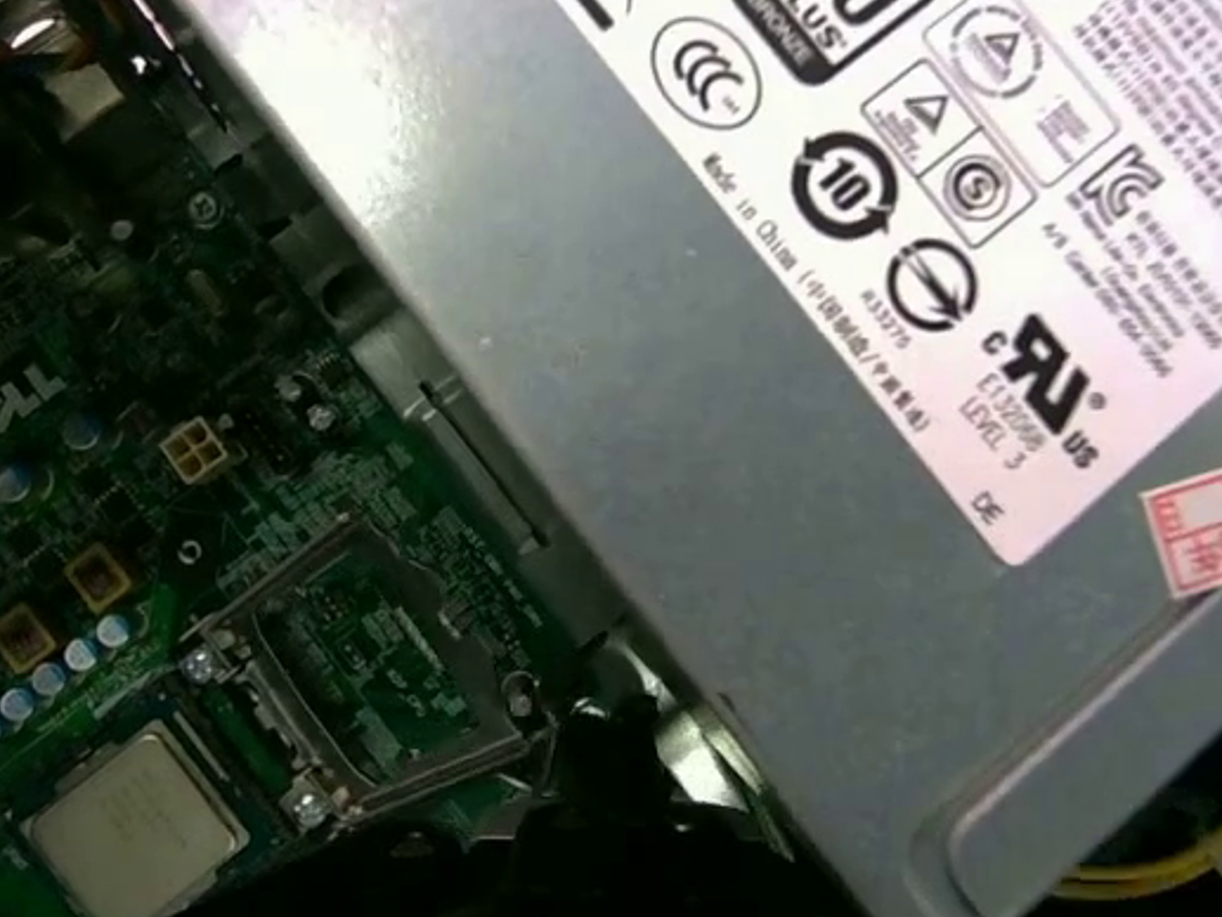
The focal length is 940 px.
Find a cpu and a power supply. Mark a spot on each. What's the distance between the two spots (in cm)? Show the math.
Cpu: pixel (131, 826), depth ≈ 17.9 cm
Power supply: pixel (741, 280), depth ≈ 5.8 cm
Offset in the image plane ≈ 13.0 cm
Depth offset = 17.9 - 5.8 = 12.1 cm
Straight-line distance = √(offset in the image plane² + depth offset²) = √(13.0² + 12.1²) = 17.8 cm
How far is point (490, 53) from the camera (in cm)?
5.8
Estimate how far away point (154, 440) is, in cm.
19.1
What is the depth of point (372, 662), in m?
0.190
